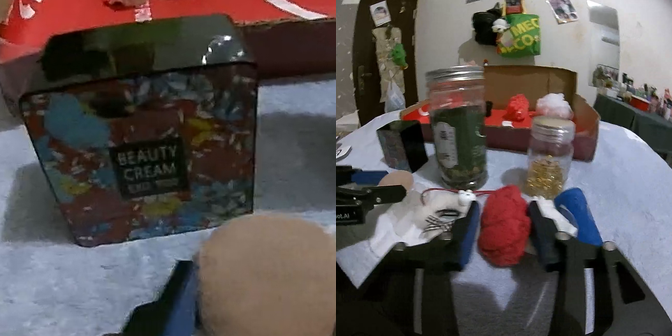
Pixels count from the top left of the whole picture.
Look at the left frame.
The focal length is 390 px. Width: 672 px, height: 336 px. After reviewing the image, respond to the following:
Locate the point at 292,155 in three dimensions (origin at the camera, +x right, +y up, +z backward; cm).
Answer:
(5.4, 0.6, -16.4)

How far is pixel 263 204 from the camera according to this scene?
146 mm

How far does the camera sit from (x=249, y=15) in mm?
275

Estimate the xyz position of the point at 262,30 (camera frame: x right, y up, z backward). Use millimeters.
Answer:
(43, 67, -177)

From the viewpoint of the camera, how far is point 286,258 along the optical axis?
0.106 metres

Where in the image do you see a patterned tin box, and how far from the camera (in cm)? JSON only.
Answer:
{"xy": [145, 125], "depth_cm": 11.1}

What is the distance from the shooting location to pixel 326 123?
0.177 metres

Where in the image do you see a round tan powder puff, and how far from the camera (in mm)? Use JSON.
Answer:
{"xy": [273, 285], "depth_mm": 102}

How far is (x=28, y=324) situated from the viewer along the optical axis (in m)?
0.119

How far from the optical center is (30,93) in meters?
0.102

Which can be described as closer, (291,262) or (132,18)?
(291,262)

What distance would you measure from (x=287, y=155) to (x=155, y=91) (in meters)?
0.084

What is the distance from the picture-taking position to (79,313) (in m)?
0.120

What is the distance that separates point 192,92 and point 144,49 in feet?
0.070

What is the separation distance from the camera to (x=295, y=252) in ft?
0.350

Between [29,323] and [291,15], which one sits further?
[291,15]

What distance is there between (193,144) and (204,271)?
0.124 ft

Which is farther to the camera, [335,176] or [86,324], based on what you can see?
[335,176]

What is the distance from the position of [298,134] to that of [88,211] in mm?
102
